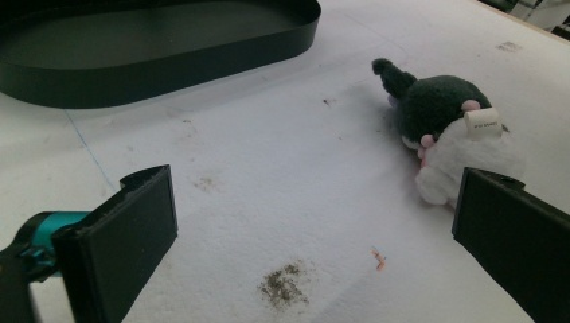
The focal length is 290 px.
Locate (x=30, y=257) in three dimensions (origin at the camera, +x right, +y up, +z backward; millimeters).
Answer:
(-55, -21, -63)

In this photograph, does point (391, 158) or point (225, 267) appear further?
point (391, 158)

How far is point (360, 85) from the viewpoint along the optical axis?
0.28 m

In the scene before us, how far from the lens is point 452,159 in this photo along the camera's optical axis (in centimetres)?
16.5

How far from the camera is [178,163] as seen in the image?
18.0cm

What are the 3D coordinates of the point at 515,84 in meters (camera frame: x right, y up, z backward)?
(0.274, 0.092, -0.344)

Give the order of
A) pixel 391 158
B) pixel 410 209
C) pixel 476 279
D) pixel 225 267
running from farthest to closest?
pixel 391 158
pixel 410 209
pixel 476 279
pixel 225 267

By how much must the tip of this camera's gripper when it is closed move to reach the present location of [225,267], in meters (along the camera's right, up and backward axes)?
(-0.039, -0.045, -0.030)

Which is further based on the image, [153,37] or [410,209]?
[153,37]

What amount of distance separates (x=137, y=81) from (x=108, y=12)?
0.14m

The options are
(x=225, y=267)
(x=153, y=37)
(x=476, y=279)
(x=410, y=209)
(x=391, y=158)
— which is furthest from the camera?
(x=153, y=37)

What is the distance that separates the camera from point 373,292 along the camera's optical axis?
149 mm

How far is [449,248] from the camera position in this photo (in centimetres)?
17.4

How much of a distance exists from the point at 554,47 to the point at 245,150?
0.54 metres

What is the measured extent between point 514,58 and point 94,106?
1.627 feet

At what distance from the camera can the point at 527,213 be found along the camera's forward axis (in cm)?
6.7

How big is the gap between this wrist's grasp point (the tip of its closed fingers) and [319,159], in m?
0.09

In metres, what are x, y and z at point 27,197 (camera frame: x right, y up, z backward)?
(-0.132, -0.018, -0.149)

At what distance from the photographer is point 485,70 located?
0.35m

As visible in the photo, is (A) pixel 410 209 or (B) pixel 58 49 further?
(B) pixel 58 49

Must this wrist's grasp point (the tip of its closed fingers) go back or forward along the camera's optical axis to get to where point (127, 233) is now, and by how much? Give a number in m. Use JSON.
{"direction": "back", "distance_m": 0.047}

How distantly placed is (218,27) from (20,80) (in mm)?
177

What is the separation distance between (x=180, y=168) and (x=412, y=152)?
17.0 cm

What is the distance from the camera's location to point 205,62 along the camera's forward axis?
8.84 inches

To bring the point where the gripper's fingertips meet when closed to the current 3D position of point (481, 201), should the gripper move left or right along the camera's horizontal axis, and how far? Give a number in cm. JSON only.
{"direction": "right", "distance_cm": 4.6}

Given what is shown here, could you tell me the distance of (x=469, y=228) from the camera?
0.09 meters

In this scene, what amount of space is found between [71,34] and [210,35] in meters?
0.12
